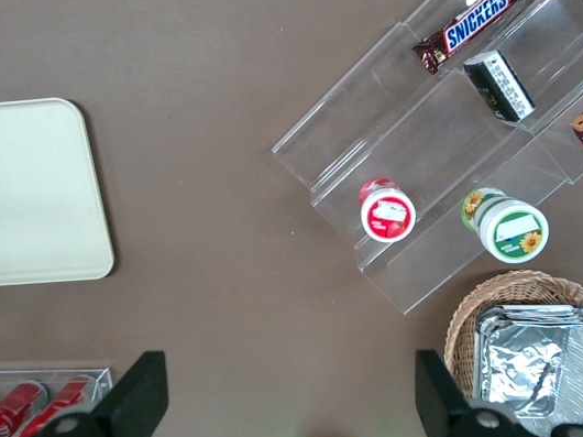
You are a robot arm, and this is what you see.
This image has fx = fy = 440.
Operator: Which one is more in the foreground, the spot at pixel (x=393, y=301) or the spot at pixel (x=248, y=375)?
Robot: In the depth comparison of the spot at pixel (x=393, y=301) and the spot at pixel (x=248, y=375), the closer one is the spot at pixel (x=393, y=301).
Operator: Please tell me the depth of the spot at pixel (x=267, y=57) as seen from the camera.
Robot: The range from the camera to the spot at pixel (x=267, y=57) is 546 mm.
Operator: If you measured straight from the spot at pixel (x=171, y=75) to the spot at pixel (x=446, y=119) with a ruler, what would you get?
Robot: The direct distance between the spot at pixel (x=171, y=75) and the spot at pixel (x=446, y=119) works out to 357 mm.
Operator: How far does the spot at pixel (x=171, y=75) lie from the point of view of this shot?
Robot: The image puts the spot at pixel (x=171, y=75) at a depth of 563 mm.
Operator: What's the depth to the spot at pixel (x=150, y=67)?
Robot: From where the picture was taken, the spot at pixel (x=150, y=67) is about 564 mm away.
